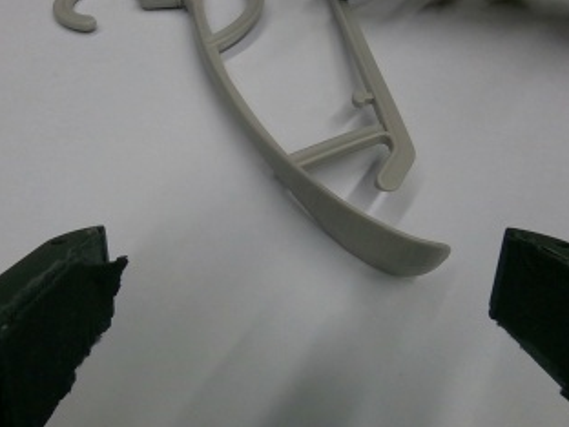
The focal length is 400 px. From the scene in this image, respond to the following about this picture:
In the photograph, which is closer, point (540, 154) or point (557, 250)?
point (557, 250)

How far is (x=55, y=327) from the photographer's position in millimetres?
67

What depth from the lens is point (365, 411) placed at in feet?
0.452

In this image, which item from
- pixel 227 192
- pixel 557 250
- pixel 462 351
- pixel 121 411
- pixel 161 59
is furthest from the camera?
pixel 161 59

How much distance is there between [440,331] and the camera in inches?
6.13

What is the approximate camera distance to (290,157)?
182 millimetres

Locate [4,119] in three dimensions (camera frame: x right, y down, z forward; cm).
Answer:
(-14.9, -5.0, 20.3)

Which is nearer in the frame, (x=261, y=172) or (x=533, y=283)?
(x=533, y=283)

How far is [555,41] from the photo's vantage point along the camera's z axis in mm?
276

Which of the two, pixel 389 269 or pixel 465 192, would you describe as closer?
pixel 389 269

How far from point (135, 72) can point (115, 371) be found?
0.562ft

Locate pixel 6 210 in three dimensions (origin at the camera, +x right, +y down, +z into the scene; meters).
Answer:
(-0.126, -0.001, 0.172)

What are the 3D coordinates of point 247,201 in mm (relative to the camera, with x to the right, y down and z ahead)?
(-18, -6, 184)

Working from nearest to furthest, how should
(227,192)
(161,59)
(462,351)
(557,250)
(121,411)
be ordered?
(557,250) → (121,411) → (462,351) → (227,192) → (161,59)

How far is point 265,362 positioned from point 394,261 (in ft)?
0.214

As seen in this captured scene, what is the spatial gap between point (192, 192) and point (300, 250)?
0.190 feet

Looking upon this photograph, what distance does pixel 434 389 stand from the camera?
14.3 cm

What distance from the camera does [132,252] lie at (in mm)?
165

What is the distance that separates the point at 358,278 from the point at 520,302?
82 mm

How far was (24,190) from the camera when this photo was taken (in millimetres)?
179

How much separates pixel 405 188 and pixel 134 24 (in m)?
0.207

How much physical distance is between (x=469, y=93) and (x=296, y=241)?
149 mm

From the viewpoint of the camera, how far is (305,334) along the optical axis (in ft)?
0.496
